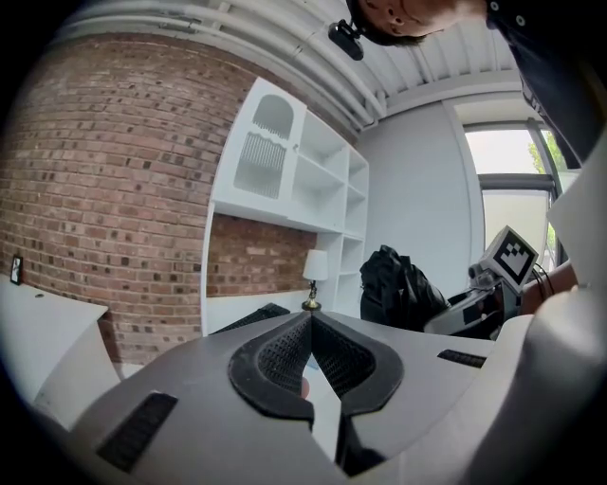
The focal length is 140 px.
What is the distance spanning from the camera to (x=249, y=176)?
1.595ft

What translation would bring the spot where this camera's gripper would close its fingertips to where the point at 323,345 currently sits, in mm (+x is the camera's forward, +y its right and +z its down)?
(-23, 3, 19)

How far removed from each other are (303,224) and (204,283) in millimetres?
525

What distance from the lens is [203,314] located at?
0.409m

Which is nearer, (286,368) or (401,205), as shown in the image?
(286,368)

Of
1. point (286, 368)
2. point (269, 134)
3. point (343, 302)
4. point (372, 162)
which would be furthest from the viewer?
point (372, 162)

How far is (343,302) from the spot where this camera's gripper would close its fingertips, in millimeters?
1087

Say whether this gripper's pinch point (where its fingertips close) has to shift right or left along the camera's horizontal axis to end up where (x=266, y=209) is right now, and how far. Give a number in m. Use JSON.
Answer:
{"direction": "left", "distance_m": 0.167}

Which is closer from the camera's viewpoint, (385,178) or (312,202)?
(312,202)

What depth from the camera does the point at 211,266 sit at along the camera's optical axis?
0.677 m

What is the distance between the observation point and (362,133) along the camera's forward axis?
4.830 feet

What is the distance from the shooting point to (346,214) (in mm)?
1150

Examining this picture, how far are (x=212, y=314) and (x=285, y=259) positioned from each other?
55.0cm

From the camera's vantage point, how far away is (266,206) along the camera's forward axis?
53.1cm

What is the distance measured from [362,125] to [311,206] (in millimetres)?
1194

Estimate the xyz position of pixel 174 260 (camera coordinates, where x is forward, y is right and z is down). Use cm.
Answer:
(56.1, -65.9, 9.9)

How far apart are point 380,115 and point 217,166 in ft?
5.016

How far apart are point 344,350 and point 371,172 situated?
164.6cm

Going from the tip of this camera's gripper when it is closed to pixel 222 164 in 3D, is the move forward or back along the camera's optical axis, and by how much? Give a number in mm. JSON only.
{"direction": "forward", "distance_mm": 304}

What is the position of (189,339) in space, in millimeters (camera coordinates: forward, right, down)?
(577, -669, 558)

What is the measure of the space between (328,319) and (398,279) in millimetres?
151

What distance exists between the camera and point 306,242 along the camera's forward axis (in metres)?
1.091

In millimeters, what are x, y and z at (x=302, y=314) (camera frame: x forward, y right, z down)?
(102, -4, 56)

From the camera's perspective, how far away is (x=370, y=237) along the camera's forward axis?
1.303 meters

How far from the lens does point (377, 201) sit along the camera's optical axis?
1.281m

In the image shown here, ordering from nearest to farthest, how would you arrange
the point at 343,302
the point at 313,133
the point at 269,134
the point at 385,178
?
the point at 269,134, the point at 313,133, the point at 343,302, the point at 385,178

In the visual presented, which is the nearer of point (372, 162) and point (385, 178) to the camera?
point (385, 178)
